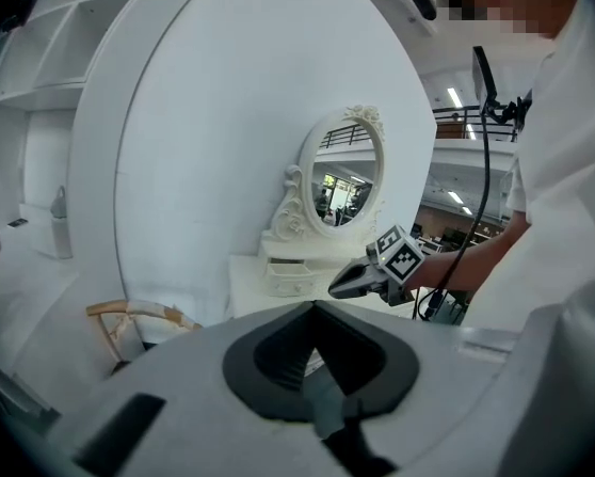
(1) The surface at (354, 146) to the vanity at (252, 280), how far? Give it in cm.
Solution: 83.6 centimetres
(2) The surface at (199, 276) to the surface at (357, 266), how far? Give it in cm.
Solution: 68.3 centimetres
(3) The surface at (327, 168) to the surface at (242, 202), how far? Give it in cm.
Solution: 45.1 centimetres
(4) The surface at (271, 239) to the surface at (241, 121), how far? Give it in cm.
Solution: 50.4 centimetres
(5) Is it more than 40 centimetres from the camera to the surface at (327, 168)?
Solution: Yes
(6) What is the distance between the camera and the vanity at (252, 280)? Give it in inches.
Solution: 22.2 inches
